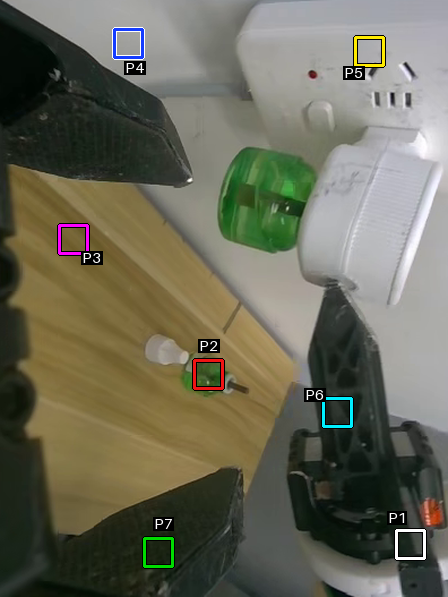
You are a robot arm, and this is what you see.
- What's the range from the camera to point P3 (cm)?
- 32 centimetres
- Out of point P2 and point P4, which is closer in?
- Point P4
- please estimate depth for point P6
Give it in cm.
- 17 centimetres
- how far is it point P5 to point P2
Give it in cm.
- 34 centimetres
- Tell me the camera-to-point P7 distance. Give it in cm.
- 7 centimetres
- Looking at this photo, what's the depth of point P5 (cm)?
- 15 centimetres
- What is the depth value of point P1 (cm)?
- 16 centimetres
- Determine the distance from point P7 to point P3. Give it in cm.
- 27 centimetres
